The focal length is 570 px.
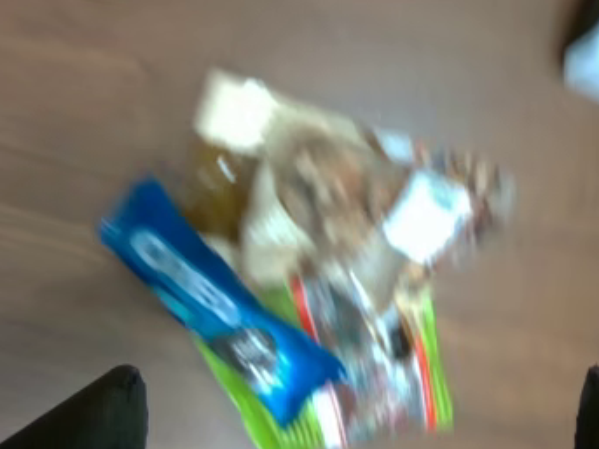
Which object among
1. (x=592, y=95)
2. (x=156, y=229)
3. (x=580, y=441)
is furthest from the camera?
(x=592, y=95)

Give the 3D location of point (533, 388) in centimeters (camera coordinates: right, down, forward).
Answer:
(19.4, 13.6, 45.7)

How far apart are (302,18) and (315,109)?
6.8 centimetres

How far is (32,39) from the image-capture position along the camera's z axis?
40.0 centimetres

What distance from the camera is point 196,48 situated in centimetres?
41.2

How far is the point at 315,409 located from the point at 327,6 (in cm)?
29.1

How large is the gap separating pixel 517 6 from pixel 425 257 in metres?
0.237

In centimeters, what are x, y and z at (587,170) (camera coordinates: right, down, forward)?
(24.2, -4.5, 45.2)

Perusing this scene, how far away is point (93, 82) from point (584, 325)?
428 millimetres

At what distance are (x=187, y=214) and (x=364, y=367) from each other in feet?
0.548

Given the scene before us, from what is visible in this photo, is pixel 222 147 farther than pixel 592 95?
No

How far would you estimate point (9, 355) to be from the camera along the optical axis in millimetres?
411

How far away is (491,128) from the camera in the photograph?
440 mm

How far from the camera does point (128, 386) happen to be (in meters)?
0.092

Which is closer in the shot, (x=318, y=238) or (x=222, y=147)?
(x=318, y=238)

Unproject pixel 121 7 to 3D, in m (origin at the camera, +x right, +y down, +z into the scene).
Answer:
(-0.124, -0.153, 0.405)

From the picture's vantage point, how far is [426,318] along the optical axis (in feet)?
1.400

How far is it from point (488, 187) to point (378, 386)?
0.162 metres

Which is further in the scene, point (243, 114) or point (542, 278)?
point (542, 278)

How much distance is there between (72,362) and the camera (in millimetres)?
416

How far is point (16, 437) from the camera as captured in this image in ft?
0.243

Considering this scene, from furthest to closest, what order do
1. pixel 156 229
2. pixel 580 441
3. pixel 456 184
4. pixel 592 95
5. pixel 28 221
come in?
1. pixel 592 95
2. pixel 28 221
3. pixel 156 229
4. pixel 456 184
5. pixel 580 441

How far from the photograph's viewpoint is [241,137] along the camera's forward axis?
417 mm
